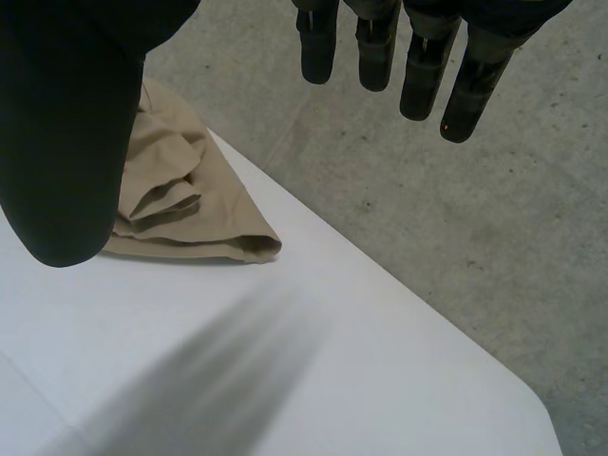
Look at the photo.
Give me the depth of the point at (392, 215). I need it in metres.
The camera is separated from the point at (392, 215) by 0.674 metres.
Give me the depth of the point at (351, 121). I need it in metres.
The camera is separated from the point at (351, 121) by 0.665 metres.
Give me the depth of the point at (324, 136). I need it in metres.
The camera is separated from the point at (324, 136) by 0.690 metres.
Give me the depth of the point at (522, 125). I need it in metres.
The camera is separated from the point at (522, 125) by 0.568 metres.
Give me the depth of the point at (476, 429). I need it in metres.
The camera is separated from the point at (476, 429) by 0.490 metres.
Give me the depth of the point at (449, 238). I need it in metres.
The camera is separated from the point at (449, 238) by 0.646 metres.
